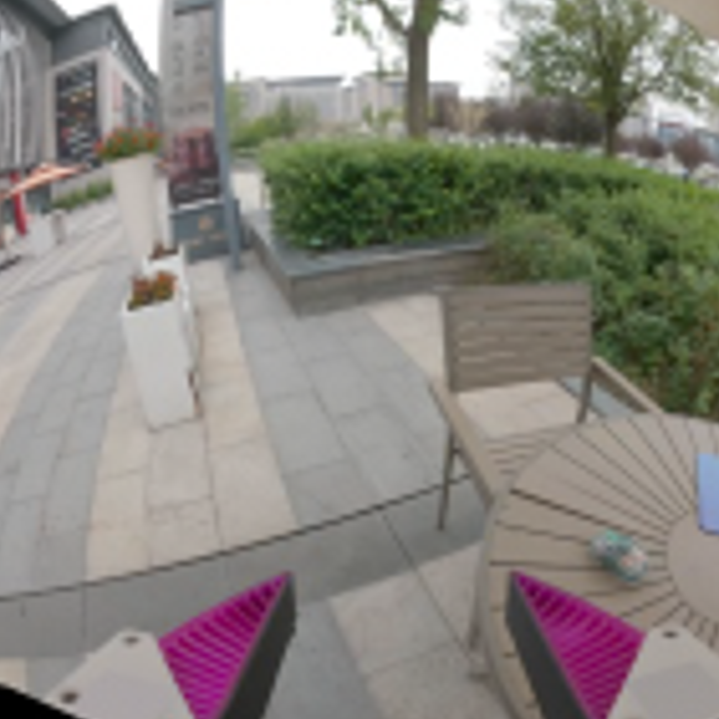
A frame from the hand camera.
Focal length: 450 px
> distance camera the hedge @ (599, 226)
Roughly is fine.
9 ft
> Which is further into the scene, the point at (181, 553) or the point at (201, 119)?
the point at (201, 119)
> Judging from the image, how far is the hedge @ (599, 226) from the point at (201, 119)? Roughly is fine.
13 ft
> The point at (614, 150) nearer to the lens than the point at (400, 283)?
nope
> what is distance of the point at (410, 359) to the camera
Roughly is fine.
9 ft
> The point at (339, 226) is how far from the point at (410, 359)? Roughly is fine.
4 ft
